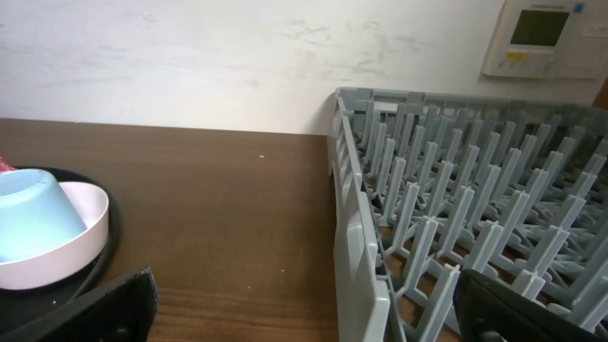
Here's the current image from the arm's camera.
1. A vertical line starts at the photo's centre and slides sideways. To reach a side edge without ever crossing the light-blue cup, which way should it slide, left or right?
right
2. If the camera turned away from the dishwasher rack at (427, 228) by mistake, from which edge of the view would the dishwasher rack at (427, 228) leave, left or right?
right
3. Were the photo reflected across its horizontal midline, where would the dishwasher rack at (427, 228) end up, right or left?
right
